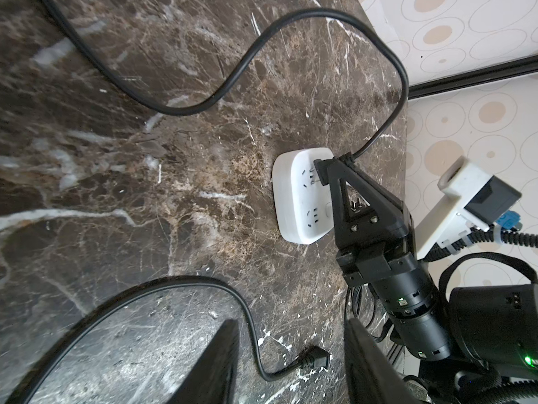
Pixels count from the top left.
- In this picture, how far from the camera is the black plug @ column 314, row 358?
- Depth: 29.8cm.
- how far is the white socket block @ column 303, row 202 away from the gripper tips
- About 16.1cm.
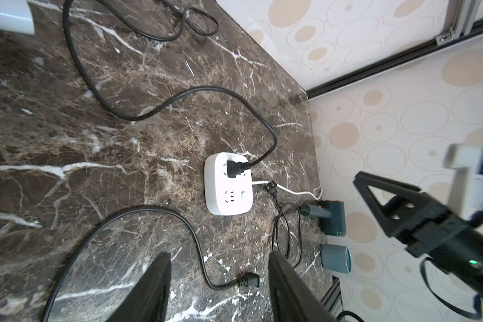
- In this picture, how far from the camera is the black plug @ column 236, row 168?
- Depth: 30.2cm.
- how far is the white socket block @ column 229, row 194 away from the gripper tips
- About 20.4cm.
